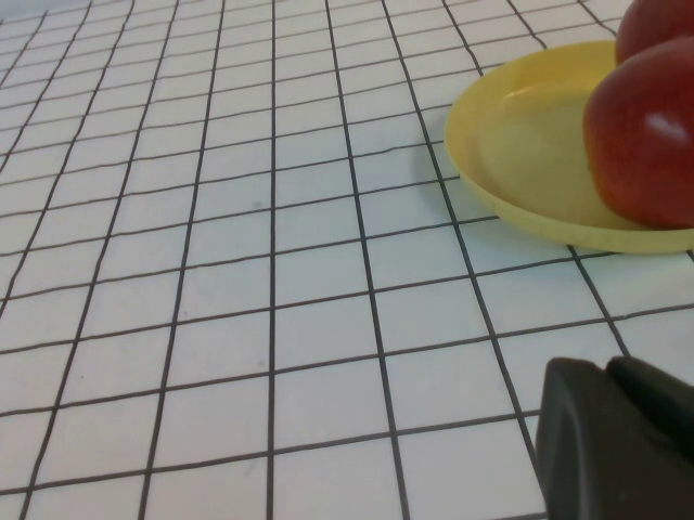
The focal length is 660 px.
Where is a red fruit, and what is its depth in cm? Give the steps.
Location: (640, 113)
Edges: (638, 54), (638, 221)
Size in pixels = 221 - 54 = 167 px
Physical size ≈ 7.1 cm
Distance from the camera = focal length * physical size / size in pixels = 660 * 7.1 / 167 = 28.1 cm
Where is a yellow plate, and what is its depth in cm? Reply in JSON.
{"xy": [514, 132], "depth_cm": 38.9}
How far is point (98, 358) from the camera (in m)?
0.31
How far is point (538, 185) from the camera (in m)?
0.35
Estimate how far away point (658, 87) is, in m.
0.27
